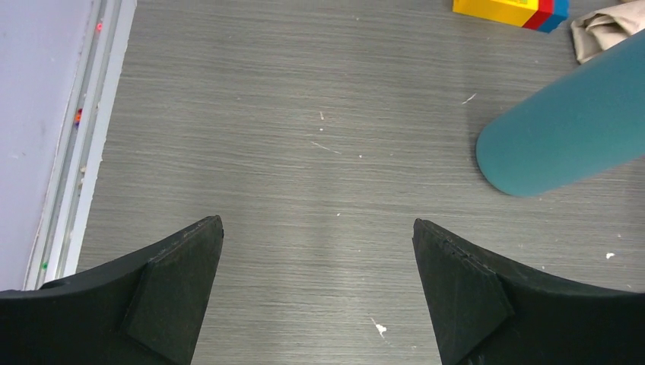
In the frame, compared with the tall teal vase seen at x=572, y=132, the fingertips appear lower.
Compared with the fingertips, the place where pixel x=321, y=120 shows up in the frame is higher.
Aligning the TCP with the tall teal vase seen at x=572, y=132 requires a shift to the right.
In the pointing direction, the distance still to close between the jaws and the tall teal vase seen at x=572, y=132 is 0.115 metres.
